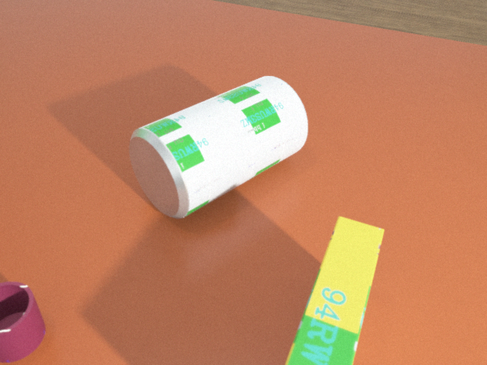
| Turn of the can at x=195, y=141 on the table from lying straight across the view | 43° |
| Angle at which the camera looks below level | 40° |
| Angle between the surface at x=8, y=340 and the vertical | 2° |
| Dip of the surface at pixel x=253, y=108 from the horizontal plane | 26° |
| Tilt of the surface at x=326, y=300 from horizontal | 0° |
